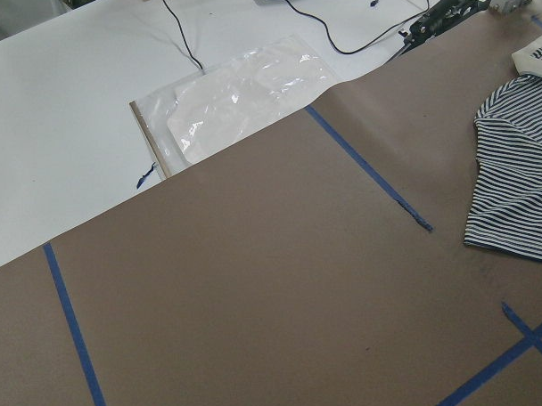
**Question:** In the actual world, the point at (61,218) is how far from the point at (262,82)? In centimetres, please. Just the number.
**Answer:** 43.6

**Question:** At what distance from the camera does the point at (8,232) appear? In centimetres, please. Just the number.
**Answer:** 66.8

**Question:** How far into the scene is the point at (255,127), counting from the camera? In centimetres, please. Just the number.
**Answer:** 74.1

